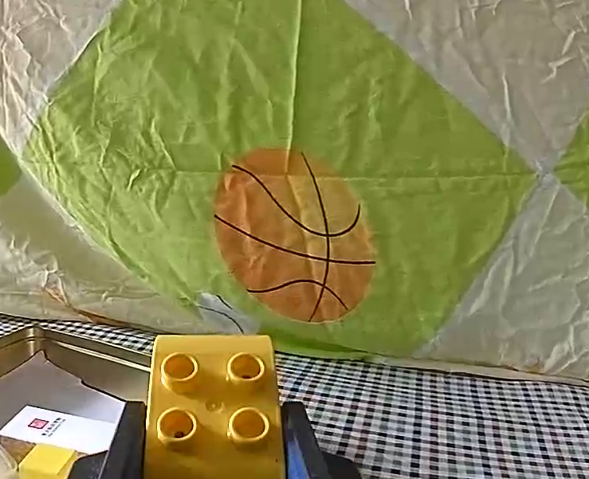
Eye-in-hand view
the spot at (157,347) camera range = 11.6 cm
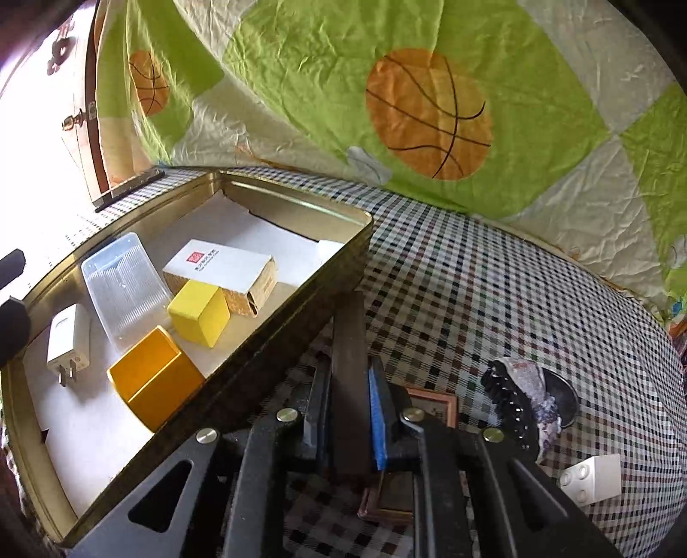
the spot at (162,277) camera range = 17.7 cm
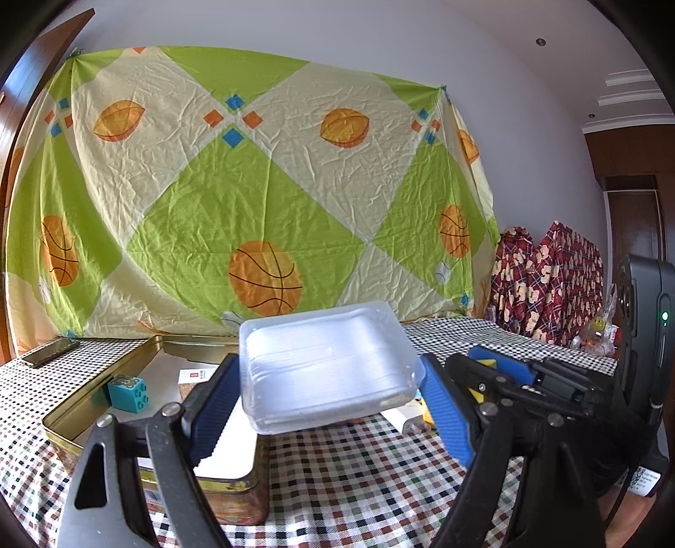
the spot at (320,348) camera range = 11.6 cm
